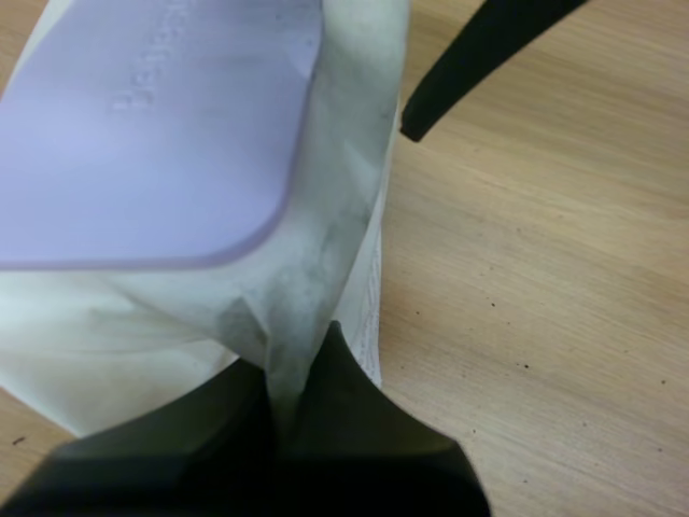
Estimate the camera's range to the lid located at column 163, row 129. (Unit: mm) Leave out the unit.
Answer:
89
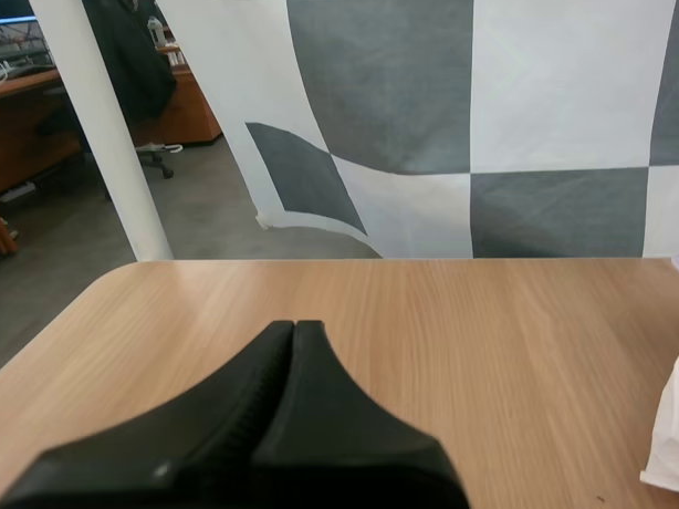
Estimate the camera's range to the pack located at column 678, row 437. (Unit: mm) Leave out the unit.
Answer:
195
